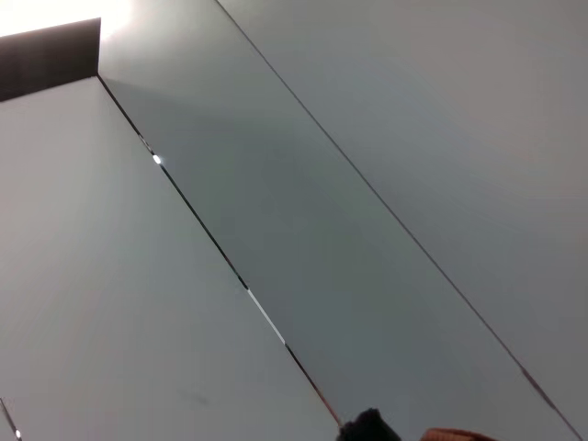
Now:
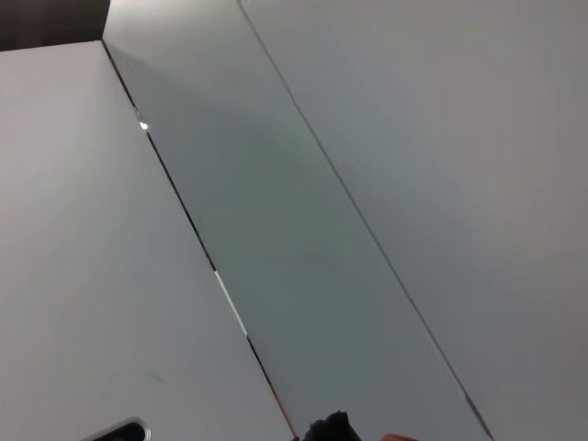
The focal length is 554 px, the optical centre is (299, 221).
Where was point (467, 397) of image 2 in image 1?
[524, 373]
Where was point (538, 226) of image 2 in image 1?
[572, 178]
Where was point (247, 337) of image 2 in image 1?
[286, 345]
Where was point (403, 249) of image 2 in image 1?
[432, 229]
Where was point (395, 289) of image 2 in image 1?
[430, 272]
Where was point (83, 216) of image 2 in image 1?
[104, 251]
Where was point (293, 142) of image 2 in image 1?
[301, 140]
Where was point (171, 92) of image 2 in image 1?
[172, 114]
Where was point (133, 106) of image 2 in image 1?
[138, 134]
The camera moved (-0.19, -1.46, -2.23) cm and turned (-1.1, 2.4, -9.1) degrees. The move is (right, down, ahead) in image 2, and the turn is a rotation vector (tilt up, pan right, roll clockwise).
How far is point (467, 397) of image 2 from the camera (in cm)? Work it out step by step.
Same point in image 1: (524, 373)
Lens distortion: small
With the camera's turn undone = (524, 373) rotated by (1.1, -2.4, 9.1) degrees = (471, 391)
Disparity in y = 391 − 397 = -6 px, too small to triangulate
Depth ≈ 59.8 cm
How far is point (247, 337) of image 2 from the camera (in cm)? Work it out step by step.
Same point in image 1: (286, 345)
Lens distortion: small
With the camera's turn undone = (286, 345) rotated by (1.1, -2.4, 9.1) degrees = (244, 329)
Disparity in y = 329 − 337 = -8 px, too small to triangulate
Depth ≈ 94.9 cm
